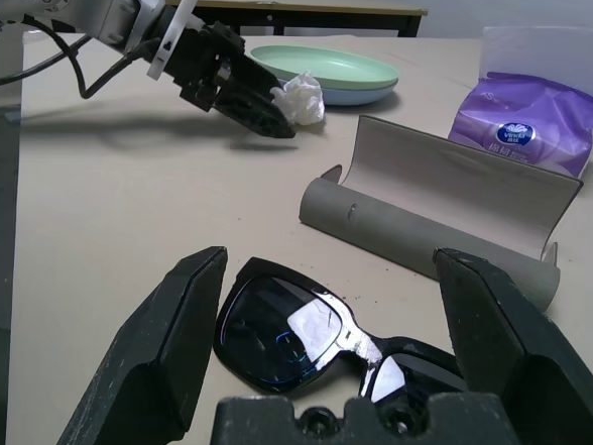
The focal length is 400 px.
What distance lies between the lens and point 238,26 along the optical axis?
3.858ft

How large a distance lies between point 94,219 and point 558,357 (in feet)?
0.78

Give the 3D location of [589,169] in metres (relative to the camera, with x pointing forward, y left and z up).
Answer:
(0.394, -0.292, 0.053)

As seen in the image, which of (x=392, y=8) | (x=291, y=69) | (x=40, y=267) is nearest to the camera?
(x=40, y=267)

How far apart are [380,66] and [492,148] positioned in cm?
23.2

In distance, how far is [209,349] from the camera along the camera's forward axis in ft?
0.35

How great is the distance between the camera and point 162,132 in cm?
34.5

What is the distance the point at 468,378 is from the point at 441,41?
98.8cm

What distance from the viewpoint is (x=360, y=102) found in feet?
1.46

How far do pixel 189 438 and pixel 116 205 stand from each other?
16.0 cm

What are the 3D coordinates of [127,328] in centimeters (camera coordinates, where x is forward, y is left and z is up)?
(8.2, 3.6, -2.2)

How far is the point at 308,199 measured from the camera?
0.832 ft

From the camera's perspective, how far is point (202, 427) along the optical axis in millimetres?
144

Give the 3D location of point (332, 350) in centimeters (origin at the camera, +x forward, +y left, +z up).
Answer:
(16.2, -1.5, -5.3)

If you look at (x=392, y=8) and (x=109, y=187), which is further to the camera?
(x=392, y=8)

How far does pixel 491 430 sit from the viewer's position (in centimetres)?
5.7

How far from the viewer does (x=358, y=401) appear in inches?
2.41

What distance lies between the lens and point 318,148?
358mm

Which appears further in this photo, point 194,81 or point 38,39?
point 38,39

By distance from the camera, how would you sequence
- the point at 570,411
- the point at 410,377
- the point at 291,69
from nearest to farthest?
the point at 570,411 → the point at 410,377 → the point at 291,69

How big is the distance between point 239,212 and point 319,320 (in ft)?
0.37

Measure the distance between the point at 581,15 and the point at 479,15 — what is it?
1.341 ft

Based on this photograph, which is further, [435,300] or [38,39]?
[38,39]
